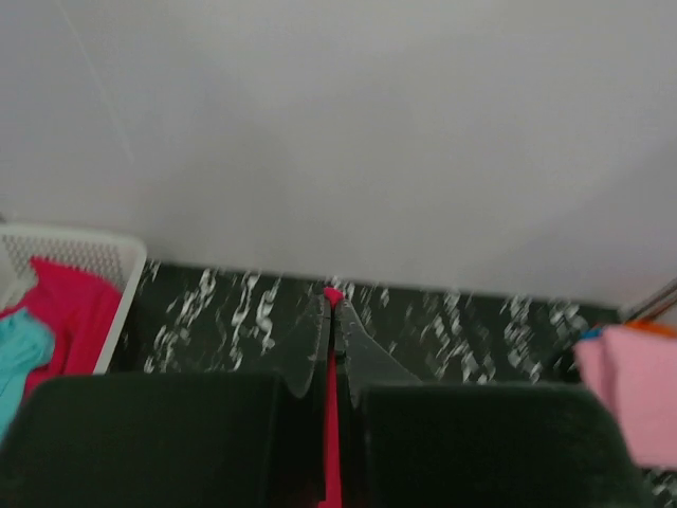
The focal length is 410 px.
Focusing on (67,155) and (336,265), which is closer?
(67,155)

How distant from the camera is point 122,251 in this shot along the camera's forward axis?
61.8 centimetres

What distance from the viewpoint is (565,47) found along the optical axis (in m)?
0.43

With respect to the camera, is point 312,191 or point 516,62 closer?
point 516,62

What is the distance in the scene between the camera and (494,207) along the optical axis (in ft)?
2.05

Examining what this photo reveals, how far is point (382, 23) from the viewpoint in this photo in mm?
414

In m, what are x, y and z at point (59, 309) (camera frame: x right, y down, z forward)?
(-0.391, 0.072, 0.569)

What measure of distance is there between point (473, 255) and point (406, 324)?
0.17m

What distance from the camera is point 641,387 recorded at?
0.64m

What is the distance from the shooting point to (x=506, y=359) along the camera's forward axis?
0.72 m

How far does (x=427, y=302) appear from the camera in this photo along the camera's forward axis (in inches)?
30.37

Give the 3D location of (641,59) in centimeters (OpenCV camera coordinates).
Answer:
(33.0, -21.7, 44.7)

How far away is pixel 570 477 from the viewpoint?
0.03 metres

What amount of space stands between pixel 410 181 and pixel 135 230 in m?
0.43

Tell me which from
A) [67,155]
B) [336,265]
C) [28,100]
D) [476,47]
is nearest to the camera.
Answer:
[476,47]

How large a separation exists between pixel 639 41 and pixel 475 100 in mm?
171

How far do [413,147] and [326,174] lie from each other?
121 mm

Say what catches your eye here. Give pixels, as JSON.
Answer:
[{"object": "shirt", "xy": [332, 423]}]
